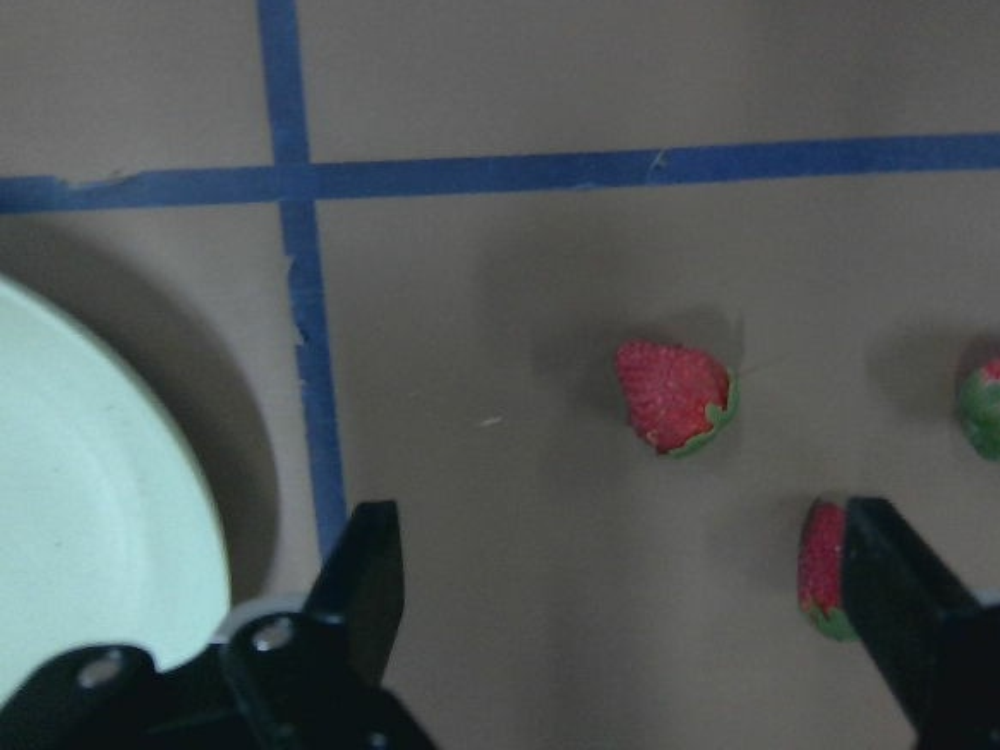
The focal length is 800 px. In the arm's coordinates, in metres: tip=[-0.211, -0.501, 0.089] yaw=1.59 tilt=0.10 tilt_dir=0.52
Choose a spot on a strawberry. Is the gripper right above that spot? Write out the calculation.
Strawberry: at (680, 390)
Where the gripper would land: (594, 386)
Error right in the image ≈ 0.021 m
Error up in the image ≈ 0.007 m
Image right, in the arm's axes = (cos(yaw), sin(yaw)) = (cos(1.59), sin(1.59)) = (-0.019, 1.000)
Image up, in the arm's axes = (-sin(yaw), cos(yaw)) = (-1.000, -0.019)
Move = error right * image right + error up * image up = 0.021 * (-0.019, 1.000) + 0.007 * (-1.000, -0.019) = (-0.007, 0.021) m
Goal = tip + move = (-0.211, -0.501) + (-0.007, 0.021) = (-0.218, -0.480) m
Length of the move = sqrt((-0.007)^2 + 0.021^2) = 0.022 m
Lined up (within 0.02 m)? 0.022 >= 0.02, so no
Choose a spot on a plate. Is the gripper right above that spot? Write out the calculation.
Plate: at (112, 543)
Where the gripper would land: (594, 386)
Error right in the image ≈ -0.144 m
Error up in the image ≈ -0.041 m
Image right, in the arm's axes = (cos(yaw), sin(yaw)) = (cos(1.59), sin(1.59)) = (-0.019, 1.000)
Image up, in the arm's axes = (-sin(yaw), cos(yaw)) = (-1.000, -0.019)
Move = error right * image right + error up * image up = -0.144 * (-0.019, 1.000) + (-0.041) * (-1.000, -0.019) = (0.044, -0.143) m
Goal = tip + move = (-0.211, -0.501) + (0.044, -0.143) = (-0.167, -0.644) m
Length of the move = sqrt(0.044^2 + (-0.143)^2) = 0.150 m
Lined up (within 0.02 m)? 0.150 >= 0.02, so no
